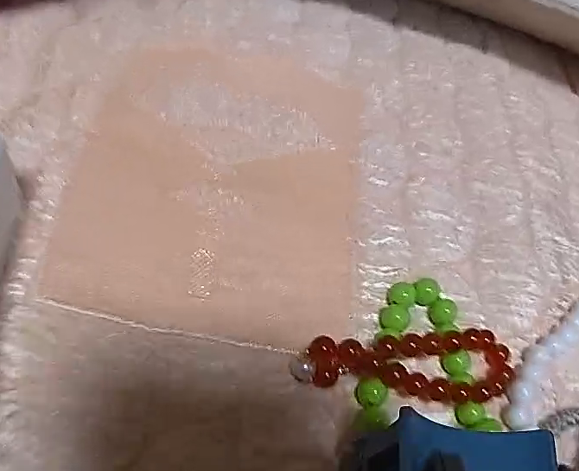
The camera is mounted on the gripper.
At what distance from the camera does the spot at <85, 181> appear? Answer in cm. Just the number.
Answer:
18.4
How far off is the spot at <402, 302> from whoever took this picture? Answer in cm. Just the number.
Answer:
17.9
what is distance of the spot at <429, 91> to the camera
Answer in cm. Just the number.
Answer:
25.4
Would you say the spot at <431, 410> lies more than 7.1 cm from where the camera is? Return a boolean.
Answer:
True
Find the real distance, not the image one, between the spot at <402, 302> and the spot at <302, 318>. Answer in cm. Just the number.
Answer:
3.6
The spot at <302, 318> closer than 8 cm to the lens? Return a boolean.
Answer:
False
